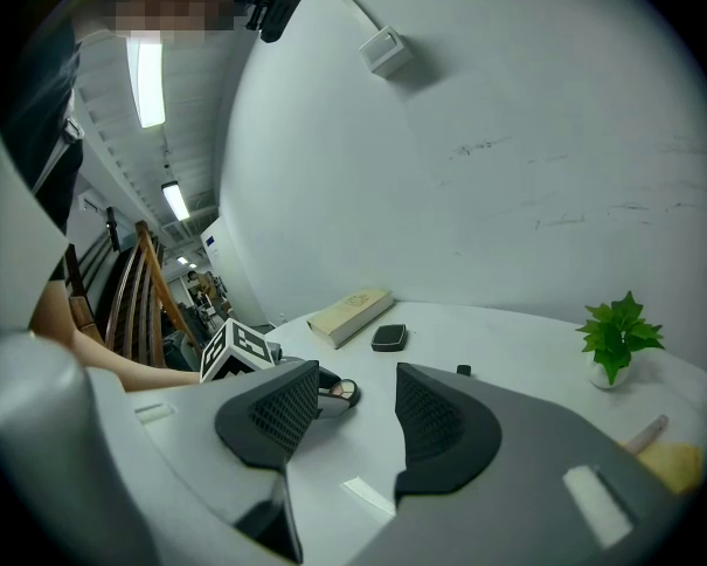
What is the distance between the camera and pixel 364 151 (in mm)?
374

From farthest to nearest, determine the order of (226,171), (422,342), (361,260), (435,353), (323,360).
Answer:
(226,171)
(361,260)
(323,360)
(422,342)
(435,353)

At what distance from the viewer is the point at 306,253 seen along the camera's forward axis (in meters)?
0.80

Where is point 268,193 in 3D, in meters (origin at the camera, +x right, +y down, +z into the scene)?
(-0.461, -0.479, 0.840)

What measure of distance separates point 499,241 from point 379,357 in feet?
1.04

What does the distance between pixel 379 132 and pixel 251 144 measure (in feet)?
2.92

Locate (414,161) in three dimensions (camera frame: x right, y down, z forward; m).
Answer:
(0.123, -0.249, 0.309)

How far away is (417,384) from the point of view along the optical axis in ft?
0.25

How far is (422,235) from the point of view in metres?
0.38

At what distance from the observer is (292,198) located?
0.69m

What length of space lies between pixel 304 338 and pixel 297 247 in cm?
49.6

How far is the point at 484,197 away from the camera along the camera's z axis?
0.25 meters

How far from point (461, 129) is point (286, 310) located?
159.9 centimetres

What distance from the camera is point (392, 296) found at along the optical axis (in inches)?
19.58

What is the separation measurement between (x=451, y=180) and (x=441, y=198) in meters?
0.04

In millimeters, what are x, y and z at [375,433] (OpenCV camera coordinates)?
(27, 195, 187)

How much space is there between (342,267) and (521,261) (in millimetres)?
527

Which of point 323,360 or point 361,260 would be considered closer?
point 323,360

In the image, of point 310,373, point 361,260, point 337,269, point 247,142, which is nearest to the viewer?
point 310,373

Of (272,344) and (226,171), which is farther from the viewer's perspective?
(226,171)

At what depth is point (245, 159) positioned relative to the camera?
895mm

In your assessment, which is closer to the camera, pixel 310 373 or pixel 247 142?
pixel 310 373

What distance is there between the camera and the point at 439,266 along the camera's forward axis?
37.5 cm
